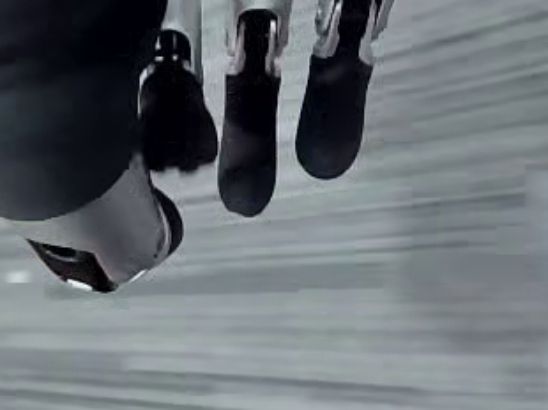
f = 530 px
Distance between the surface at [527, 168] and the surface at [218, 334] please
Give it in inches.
around 16.1 inches

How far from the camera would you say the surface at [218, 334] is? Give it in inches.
around 28.4 inches

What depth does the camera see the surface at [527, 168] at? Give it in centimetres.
around 57.8 centimetres

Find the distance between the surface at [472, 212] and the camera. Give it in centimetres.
around 59.6 centimetres

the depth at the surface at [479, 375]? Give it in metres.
around 0.585 metres

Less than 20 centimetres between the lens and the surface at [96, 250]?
yep

